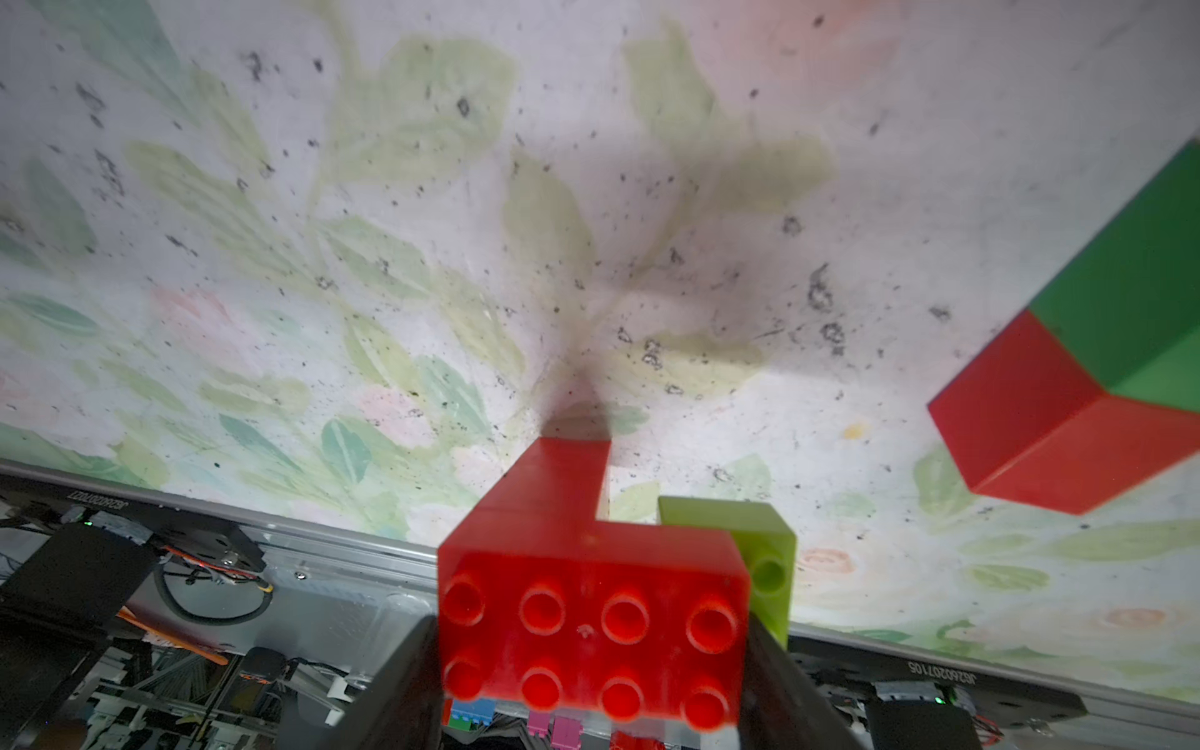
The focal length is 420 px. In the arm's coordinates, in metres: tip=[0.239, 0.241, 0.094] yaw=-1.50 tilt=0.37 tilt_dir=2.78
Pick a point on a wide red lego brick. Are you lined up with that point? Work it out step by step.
Wide red lego brick: pixel (594, 615)
Going straight down, the gripper lands at: (591, 631)
Gap right in the picture ≈ 0.001 m
Gap up in the picture ≈ 0.014 m
Picture right, in the arm's axes = (cos(yaw), sin(yaw)) = (cos(-1.50), sin(-1.50)) = (0.071, -0.997)
Picture up, in the arm's axes = (-sin(yaw), cos(yaw)) = (0.997, 0.071)
Move = gap right × picture right + gap up × picture up = 0.001 × (0.071, -0.997) + 0.014 × (0.997, 0.071) = (0.014, 0.000) m
Goal = tip + move = (0.239, 0.241) + (0.014, 0.000) = (0.253, 0.241) m
Distance to move = √(0.014² + 0.000²) = 0.014 m
Lined up (within 0.02 m)? 0.014 < 0.02, so yes
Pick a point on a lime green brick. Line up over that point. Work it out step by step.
Lime green brick: pixel (764, 540)
Going straight down, the gripper lands at: (591, 631)
Gap right in the picture ≈ 0.041 m
Gap up in the picture ≈ 0.000 m
Picture right, in the arm's axes = (cos(yaw), sin(yaw)) = (cos(-1.50), sin(-1.50)) = (0.071, -0.997)
Picture up, in the arm's axes = (-sin(yaw), cos(yaw)) = (0.997, 0.071)
Move = gap right × picture right + gap up × picture up = 0.041 × (0.071, -0.997) + 0.000 × (0.997, 0.071) = (0.003, -0.041) m
Goal = tip + move = (0.239, 0.241) + (0.003, -0.041) = (0.242, 0.200) m
Distance to move = √(0.003² + (-0.041)²) = 0.041 m
Lined up before the move (within 0.02 m)? 0.041 ≥ 0.02, so no
